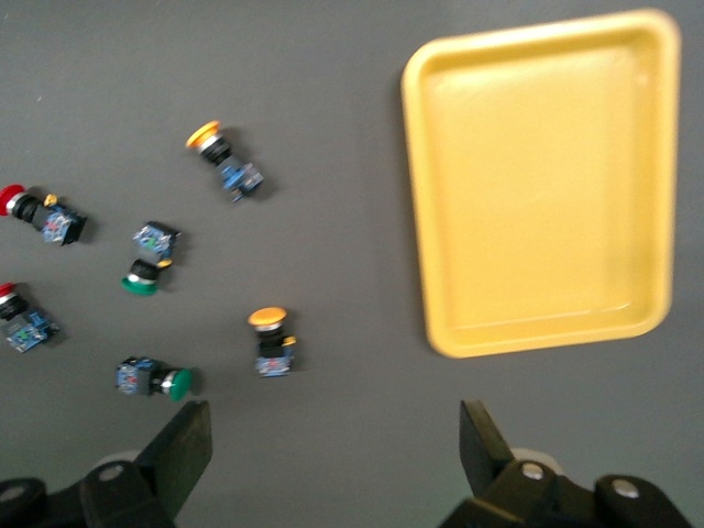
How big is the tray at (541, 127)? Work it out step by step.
Real span: about 33.6 cm
Opposite edges: (536, 26), (569, 344)
Span in pixels = sqrt((569 - 536)^2 + (344 - 26)^2) = 320 px
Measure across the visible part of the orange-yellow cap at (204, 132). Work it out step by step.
Real span: about 3.9 cm
Opposite edges: (187, 145), (218, 122)
Span in pixels = sqrt((218 - 187)^2 + (145 - 122)^2) = 39 px
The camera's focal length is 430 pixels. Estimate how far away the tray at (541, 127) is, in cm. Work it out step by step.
Depth = focal length * real span / span in pixels = 430 * 33.6 / 320 = 45.1 cm
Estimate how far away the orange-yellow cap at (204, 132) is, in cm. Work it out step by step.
Depth = focal length * real span / span in pixels = 430 * 3.9 / 39 = 43.0 cm
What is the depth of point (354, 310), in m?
0.504
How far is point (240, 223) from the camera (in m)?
0.482
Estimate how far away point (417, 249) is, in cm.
48.4
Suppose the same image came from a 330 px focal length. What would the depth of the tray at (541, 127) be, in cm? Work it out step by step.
Depth = focal length * real span / span in pixels = 330 * 33.6 / 320 = 34.6 cm
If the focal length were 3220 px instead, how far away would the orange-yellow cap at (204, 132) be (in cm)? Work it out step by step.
Depth = focal length * real span / span in pixels = 3220 * 3.9 / 39 = 322.0 cm
